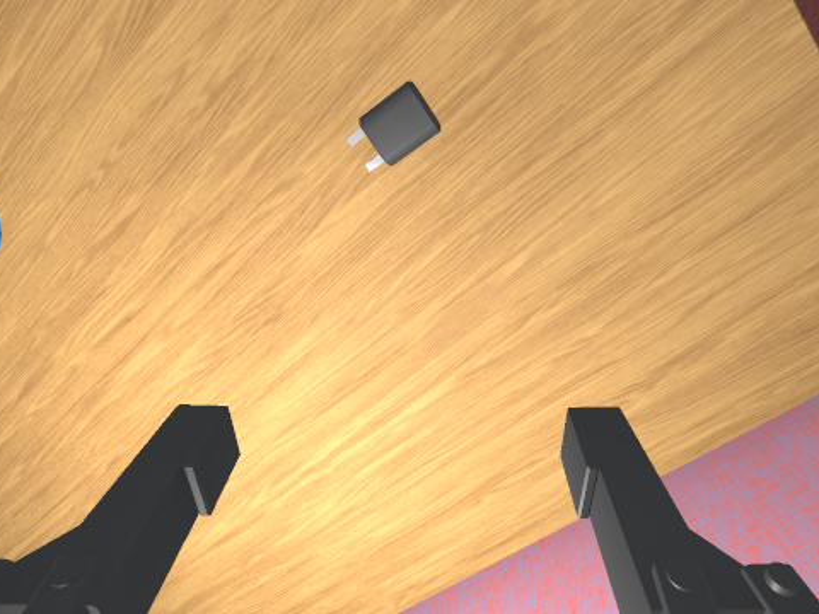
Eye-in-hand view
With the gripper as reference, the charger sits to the left.
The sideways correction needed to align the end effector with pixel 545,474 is 5 inches to the right.
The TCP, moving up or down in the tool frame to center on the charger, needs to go 1 inch up.
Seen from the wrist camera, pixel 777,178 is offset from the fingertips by 10 inches to the right.
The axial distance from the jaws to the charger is 11 inches.
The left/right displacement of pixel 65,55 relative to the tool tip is 10 inches to the left.
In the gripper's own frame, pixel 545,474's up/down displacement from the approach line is 12 inches down.
